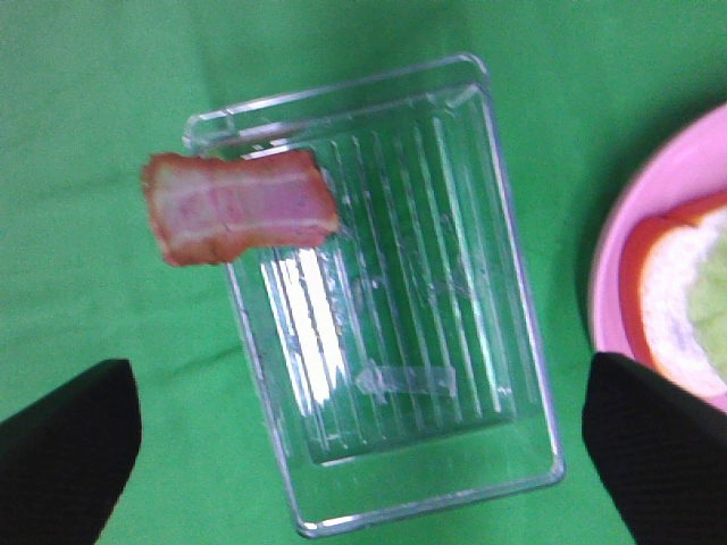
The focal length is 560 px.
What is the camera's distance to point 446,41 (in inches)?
11.06

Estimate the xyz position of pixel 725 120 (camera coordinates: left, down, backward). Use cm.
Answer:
(-17.1, -6.0, -26.6)

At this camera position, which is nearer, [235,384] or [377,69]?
[377,69]

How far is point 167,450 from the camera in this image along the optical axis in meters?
0.31

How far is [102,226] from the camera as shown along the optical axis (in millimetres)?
293

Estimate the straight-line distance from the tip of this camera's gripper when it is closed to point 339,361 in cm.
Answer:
18.8

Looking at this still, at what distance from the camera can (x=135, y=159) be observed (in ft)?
0.94

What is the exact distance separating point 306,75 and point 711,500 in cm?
24.8

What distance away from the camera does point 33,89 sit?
28.0 centimetres

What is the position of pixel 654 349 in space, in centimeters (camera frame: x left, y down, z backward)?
(-15.0, 5.2, -28.8)

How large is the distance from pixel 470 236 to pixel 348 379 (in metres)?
0.10

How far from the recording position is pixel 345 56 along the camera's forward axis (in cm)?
28.2

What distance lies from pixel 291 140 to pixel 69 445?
21.1 cm

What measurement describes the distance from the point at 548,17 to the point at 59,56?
9.53 inches

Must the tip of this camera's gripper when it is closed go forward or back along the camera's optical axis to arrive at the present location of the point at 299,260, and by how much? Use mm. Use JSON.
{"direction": "forward", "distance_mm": 176}

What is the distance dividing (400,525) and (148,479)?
0.475ft

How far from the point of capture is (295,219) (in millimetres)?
290

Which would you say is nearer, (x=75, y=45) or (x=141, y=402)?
(x=75, y=45)

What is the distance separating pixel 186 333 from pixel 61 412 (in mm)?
216

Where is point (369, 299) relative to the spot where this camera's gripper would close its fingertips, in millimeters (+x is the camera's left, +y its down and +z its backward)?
(-5, -4, -181)

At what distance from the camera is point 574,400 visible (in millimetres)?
316

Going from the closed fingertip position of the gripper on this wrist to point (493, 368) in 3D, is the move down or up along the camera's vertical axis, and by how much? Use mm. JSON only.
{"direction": "down", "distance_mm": 35}

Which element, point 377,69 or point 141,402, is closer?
point 377,69

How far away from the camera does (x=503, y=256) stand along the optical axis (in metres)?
0.30

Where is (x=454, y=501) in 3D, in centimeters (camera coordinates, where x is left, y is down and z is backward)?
(-4.5, 12.1, -27.0)
